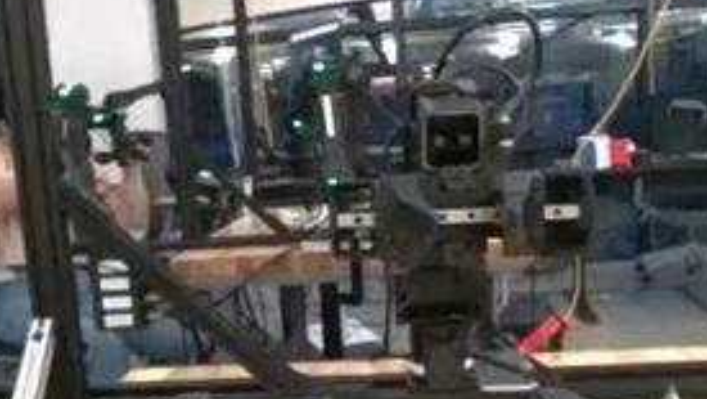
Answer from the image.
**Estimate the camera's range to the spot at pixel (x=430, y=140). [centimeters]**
61.6

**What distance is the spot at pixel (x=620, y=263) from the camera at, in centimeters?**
453.3

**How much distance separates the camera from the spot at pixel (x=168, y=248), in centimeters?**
188.6

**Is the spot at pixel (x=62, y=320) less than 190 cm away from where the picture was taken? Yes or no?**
Yes.

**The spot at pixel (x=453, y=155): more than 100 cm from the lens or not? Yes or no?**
No.

